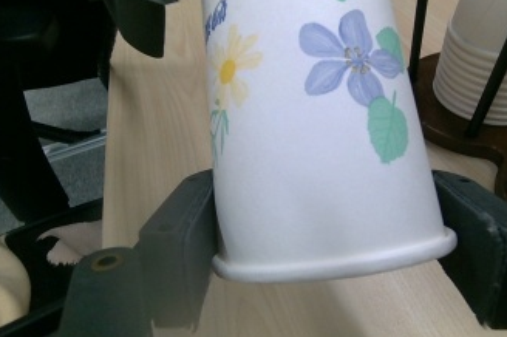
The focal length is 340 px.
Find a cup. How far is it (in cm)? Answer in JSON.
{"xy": [316, 125], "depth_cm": 5.9}
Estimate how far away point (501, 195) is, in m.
0.179
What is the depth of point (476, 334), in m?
0.144
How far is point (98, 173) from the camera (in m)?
1.182
